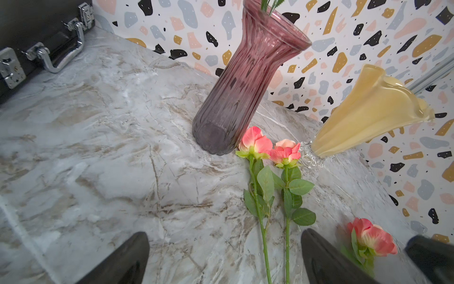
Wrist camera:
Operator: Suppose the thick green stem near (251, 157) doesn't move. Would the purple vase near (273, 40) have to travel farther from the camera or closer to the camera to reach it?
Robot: Farther.
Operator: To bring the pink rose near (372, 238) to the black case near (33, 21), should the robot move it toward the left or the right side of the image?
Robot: Left.
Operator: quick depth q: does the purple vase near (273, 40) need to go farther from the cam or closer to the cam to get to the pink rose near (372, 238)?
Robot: Farther.
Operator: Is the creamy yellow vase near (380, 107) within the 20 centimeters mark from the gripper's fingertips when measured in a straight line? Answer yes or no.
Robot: No.
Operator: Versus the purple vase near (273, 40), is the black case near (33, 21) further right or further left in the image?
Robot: Left.
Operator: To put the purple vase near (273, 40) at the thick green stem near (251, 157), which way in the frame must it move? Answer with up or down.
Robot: Down.
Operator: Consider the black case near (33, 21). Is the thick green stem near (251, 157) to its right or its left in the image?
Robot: Right.
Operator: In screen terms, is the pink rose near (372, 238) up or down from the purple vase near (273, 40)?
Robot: Down.
